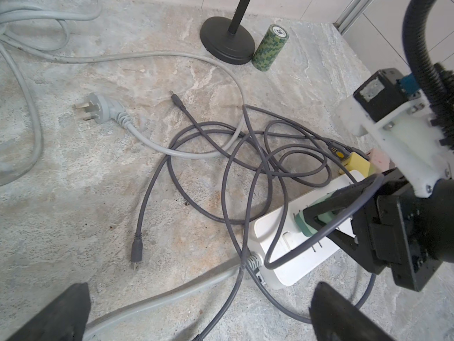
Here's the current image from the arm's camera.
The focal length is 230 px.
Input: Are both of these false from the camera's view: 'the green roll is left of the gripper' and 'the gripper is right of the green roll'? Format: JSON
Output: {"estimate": "yes"}
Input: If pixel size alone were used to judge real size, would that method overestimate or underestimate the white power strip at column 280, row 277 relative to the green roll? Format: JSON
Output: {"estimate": "overestimate"}
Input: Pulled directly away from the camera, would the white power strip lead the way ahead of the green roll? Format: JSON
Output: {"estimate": "no"}
